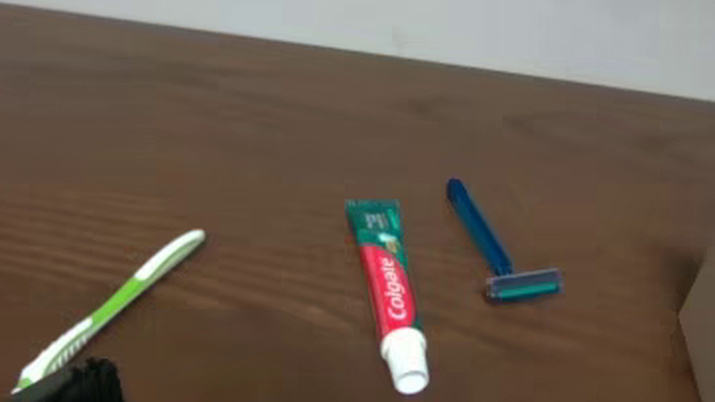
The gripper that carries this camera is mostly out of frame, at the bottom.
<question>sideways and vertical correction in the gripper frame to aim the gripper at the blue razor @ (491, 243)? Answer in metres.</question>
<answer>0.05 m to the right; 0.14 m down</answer>
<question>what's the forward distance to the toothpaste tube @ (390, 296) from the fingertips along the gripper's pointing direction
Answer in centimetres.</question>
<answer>19 cm</answer>
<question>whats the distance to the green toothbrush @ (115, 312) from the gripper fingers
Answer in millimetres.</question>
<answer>264 mm</answer>
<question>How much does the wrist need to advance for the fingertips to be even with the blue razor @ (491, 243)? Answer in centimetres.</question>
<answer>25 cm</answer>
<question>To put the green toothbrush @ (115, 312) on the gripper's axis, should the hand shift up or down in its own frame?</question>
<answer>down</answer>
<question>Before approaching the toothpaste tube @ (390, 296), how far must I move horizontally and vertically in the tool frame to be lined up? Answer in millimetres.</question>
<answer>11 mm to the left; 132 mm down</answer>
